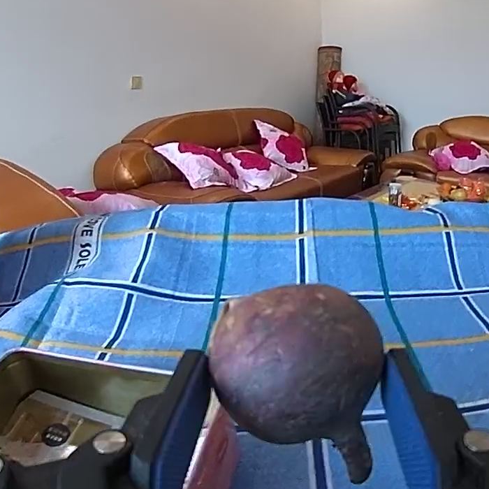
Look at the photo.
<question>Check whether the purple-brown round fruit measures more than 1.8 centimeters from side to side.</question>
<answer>yes</answer>
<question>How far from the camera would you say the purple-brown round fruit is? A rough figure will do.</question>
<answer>10 centimeters</answer>
